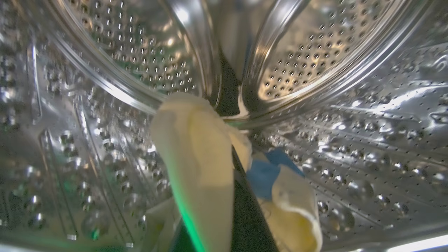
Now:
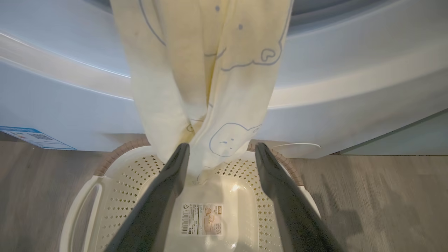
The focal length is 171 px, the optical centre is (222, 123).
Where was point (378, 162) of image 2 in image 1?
out of view
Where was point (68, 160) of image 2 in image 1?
out of view
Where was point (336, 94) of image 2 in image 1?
out of view
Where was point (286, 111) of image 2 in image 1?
out of view
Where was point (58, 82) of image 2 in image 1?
out of view
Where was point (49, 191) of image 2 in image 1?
out of view
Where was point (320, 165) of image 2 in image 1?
out of view
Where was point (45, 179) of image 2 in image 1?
out of view
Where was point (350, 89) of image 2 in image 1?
out of view
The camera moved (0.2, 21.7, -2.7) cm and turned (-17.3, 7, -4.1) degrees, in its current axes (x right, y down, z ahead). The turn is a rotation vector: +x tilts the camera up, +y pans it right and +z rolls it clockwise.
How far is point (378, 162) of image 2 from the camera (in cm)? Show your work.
Same point in image 1: out of view, so can't triangulate
Depth by eye ≈ 51.9 cm
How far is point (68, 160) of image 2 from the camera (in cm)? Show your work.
Same point in image 1: out of view, so can't triangulate
Depth by eye ≈ 35.6 cm
